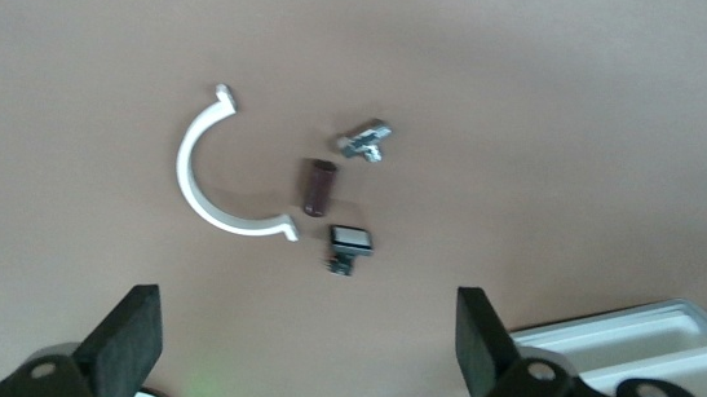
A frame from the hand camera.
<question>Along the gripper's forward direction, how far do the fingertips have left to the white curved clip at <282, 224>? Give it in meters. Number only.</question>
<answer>0.418</answer>
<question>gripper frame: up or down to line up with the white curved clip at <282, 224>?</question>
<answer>down</answer>
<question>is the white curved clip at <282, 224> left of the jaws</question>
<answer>yep</answer>
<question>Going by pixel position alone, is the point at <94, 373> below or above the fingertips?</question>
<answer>below</answer>
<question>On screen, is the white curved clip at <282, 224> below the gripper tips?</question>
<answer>nope</answer>
